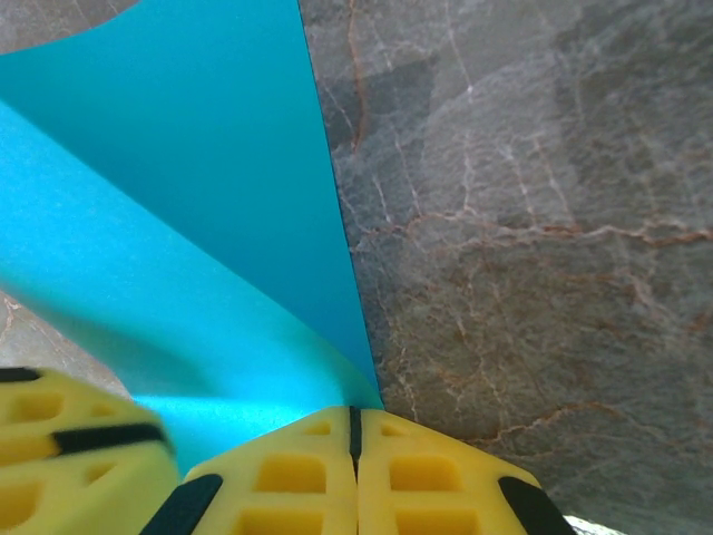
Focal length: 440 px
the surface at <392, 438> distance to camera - 3 inches
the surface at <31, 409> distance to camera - 4 inches
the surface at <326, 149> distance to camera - 3 inches
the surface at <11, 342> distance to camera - 7 inches
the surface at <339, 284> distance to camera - 3 inches
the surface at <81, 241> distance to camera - 5 inches
